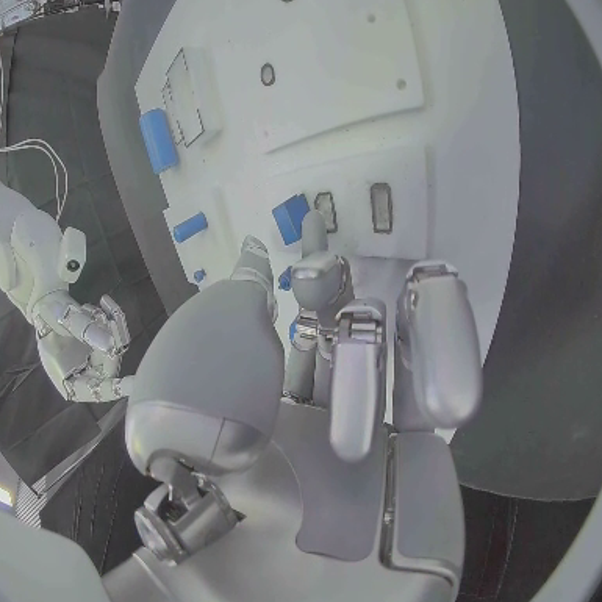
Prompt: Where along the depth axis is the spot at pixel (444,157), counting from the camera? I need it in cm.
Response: 8.7 cm

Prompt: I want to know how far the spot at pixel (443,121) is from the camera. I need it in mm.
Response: 78 mm

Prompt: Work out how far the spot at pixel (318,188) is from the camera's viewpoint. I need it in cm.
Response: 13.1 cm

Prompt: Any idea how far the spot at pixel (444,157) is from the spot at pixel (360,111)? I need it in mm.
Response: 49 mm

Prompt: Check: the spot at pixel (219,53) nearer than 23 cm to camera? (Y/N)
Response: Y

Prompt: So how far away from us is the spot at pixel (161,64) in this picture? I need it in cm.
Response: 14.8 cm

